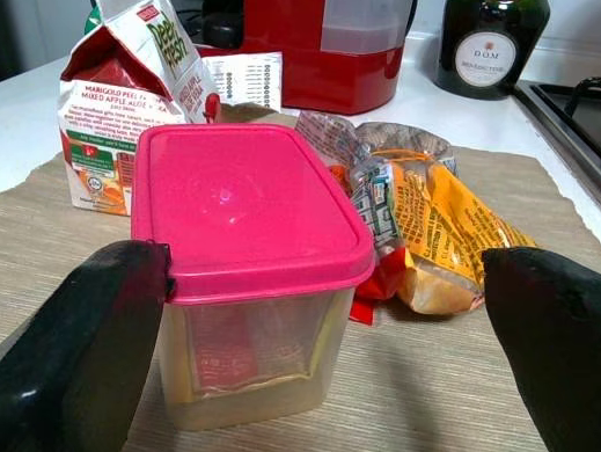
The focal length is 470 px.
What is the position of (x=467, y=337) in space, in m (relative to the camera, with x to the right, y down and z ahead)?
(0.067, 0.045, 0.188)

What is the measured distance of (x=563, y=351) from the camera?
7.4 cm

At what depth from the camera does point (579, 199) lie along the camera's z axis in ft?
1.017

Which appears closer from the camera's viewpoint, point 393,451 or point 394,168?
point 393,451

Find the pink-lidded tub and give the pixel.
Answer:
(251, 274)

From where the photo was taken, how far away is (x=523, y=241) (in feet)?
0.599

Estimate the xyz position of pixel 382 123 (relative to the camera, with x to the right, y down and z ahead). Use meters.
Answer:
(0.043, -0.053, 0.243)

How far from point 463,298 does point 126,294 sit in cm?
13.8

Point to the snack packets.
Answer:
(422, 223)

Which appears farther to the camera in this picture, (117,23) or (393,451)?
(117,23)

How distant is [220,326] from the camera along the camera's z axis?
0.124 m

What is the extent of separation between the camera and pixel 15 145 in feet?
0.982

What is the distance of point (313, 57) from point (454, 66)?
18.1cm

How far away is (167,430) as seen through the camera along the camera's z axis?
0.471 feet

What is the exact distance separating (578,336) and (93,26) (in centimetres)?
21.0

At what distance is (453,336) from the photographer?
0.188m

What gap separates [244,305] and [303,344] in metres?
0.027

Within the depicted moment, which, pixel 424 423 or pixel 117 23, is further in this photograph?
pixel 117 23

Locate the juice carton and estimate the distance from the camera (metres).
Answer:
(133,85), 0.204 metres

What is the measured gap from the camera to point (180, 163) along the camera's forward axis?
0.508ft
